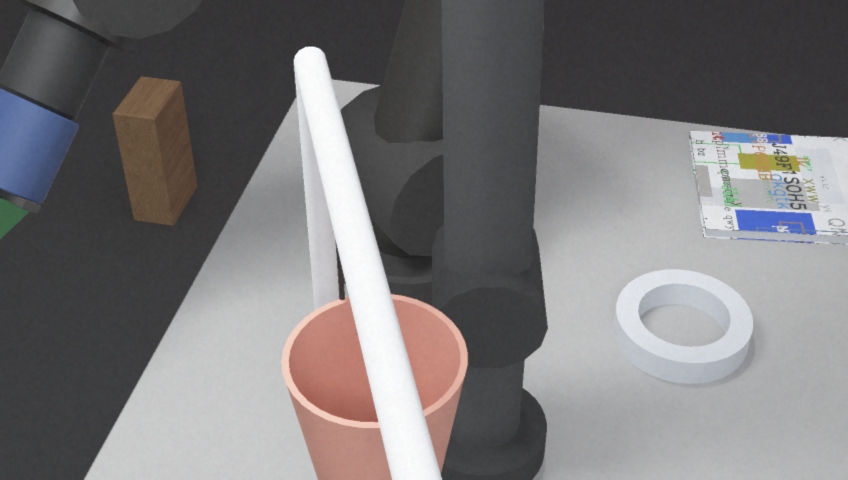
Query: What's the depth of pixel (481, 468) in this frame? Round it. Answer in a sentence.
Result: It's 84 cm away.
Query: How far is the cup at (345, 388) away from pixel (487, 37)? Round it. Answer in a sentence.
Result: They're about 21 cm apart.
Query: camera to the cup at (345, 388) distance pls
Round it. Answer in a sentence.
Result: It's roughly 55 cm from the lens.
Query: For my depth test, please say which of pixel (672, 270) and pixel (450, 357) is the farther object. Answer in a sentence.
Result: Pixel (672, 270) is deeper.
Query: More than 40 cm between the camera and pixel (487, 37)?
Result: yes
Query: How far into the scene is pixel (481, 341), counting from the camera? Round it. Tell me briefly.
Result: Approximately 77 cm.
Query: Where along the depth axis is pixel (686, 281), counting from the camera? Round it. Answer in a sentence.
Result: Its depth is about 101 cm.
